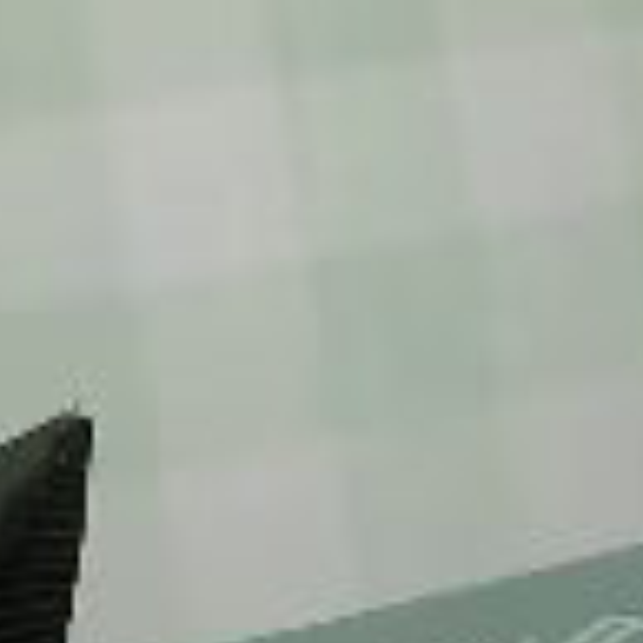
For this image, is the spot at [626, 261] less than 20 cm away from the camera? Write 1 for yes and 0 for no.
Answer:
0
Is the spot at [69, 328] less than 20 cm away from where the picture was taken? Write 1 for yes and 0 for no.
Answer:
0
Can you tell if the spot at [434, 82] is more than 60 cm away from the camera? Write 1 for yes and 0 for no.
Answer:
0
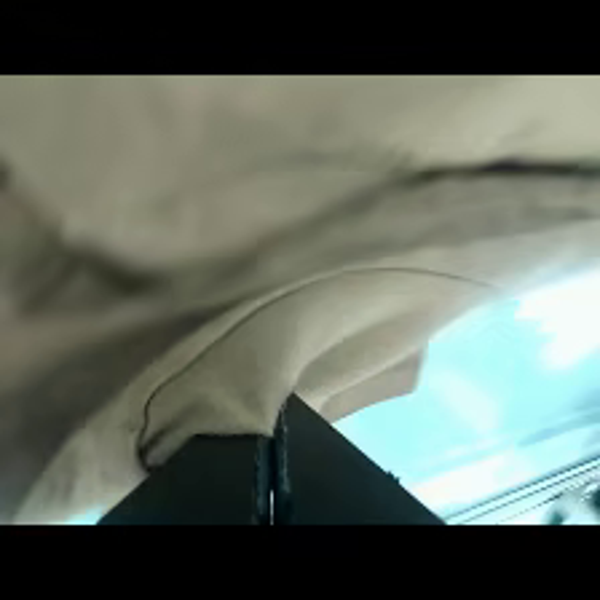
For this image, is the spot at [585, 483] less than 200 cm away from the camera? Write 1 for yes and 0 for no.
Answer:
1
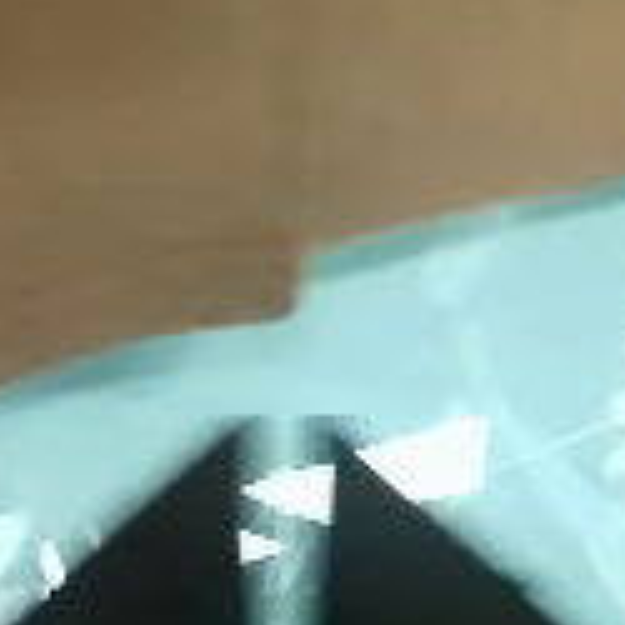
For this image, is the spot at [127, 172] less than 39 cm away from the camera? Write 1 for yes and 0 for no.
Answer:
1
